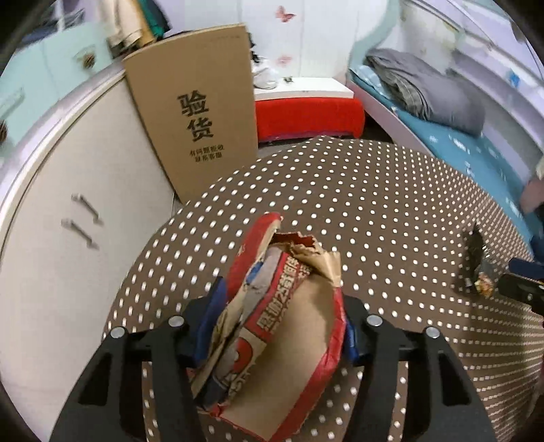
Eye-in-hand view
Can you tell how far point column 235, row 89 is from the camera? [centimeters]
around 63 centimeters

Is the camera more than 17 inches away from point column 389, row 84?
yes

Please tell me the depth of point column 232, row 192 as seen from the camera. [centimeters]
around 18 centimeters

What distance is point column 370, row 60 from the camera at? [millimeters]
around 990 millimeters

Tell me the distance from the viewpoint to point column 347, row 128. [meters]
around 1.24 meters

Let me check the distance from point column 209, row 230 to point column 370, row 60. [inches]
around 63 inches

